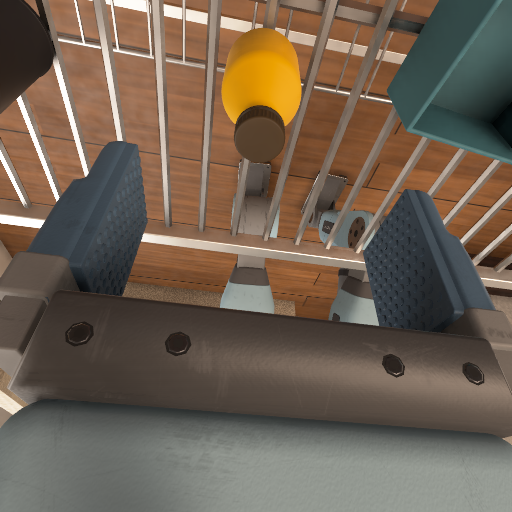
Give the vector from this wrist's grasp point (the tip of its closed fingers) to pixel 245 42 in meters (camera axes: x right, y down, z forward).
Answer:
(-0.011, -0.105, 0.063)

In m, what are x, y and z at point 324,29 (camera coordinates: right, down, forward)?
(0.043, -0.142, 0.206)

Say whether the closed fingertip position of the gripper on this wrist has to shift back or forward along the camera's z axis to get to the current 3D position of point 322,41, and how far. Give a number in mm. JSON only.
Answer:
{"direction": "forward", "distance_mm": 82}

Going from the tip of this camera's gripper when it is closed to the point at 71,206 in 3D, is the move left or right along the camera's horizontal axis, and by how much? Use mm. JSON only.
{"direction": "left", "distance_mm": 53}

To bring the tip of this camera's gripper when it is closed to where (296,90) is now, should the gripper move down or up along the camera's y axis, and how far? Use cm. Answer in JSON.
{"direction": "up", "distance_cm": 7.4}

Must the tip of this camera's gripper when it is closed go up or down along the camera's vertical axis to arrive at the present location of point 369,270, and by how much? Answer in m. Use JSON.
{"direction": "down", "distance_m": 0.026}

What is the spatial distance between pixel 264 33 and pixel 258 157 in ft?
0.278

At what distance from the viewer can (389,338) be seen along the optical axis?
0.071 metres

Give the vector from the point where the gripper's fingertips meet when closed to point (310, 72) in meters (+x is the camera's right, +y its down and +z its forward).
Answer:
(0.033, -0.106, 0.096)

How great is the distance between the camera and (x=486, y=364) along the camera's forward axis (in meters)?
0.071

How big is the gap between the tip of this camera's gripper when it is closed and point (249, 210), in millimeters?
681

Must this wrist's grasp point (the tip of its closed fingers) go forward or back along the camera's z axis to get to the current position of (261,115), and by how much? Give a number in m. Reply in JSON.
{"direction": "forward", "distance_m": 0.027}

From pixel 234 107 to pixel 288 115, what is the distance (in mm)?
31

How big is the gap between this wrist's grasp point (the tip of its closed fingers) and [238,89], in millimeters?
86

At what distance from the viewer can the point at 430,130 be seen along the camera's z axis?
203 millimetres

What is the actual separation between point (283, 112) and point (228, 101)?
0.109 ft

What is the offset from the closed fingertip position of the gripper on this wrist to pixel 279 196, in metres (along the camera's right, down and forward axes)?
(0.018, -0.037, 0.181)

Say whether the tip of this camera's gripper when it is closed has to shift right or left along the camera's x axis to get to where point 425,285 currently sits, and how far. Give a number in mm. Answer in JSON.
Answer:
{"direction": "right", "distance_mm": 48}

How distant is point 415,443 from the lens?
58 millimetres

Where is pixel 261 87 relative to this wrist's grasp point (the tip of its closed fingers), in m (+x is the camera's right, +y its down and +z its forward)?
(-0.002, -0.069, 0.043)
